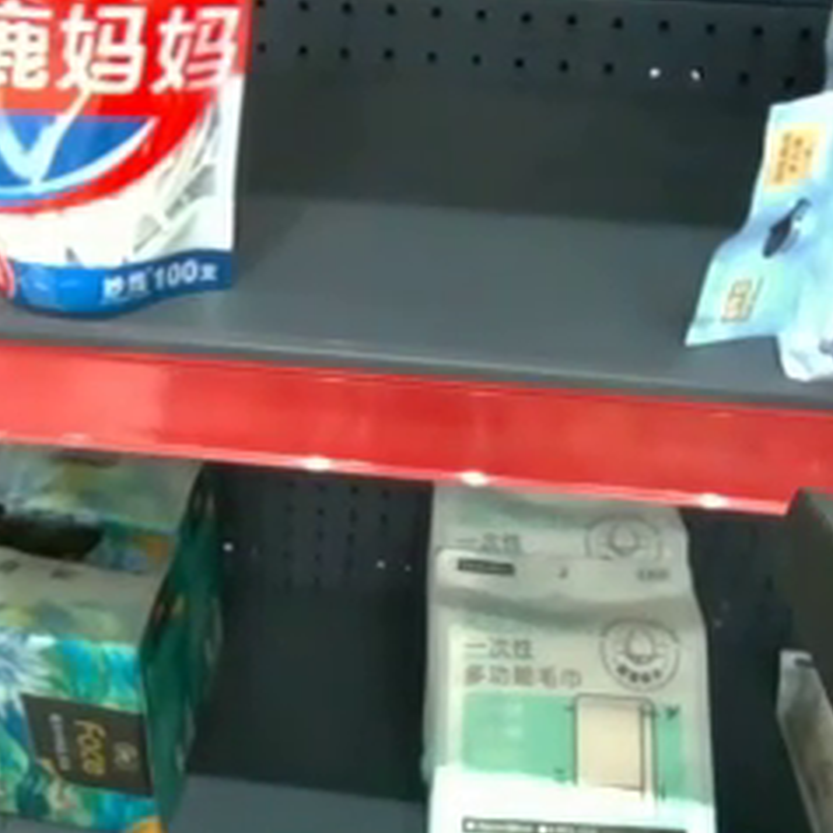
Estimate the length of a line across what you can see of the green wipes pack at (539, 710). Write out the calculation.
True size ~ 16.6 cm
Opposite edges: (427, 706), (703, 716)
Size in pixels = sqrt((703 - 427)**2 + (716 - 706)**2) = 276 px
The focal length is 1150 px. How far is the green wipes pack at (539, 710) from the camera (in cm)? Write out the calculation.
Depth = focal length * true size / size in pixels = 1150 * 16.6 / 276 = 69.2 cm
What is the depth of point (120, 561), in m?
0.634
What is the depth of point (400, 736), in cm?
78.5
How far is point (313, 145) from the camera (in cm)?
57.5
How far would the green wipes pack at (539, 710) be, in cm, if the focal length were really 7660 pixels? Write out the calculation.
Depth = focal length * true size / size in pixels = 7660 * 16.6 / 276 = 460.7 cm
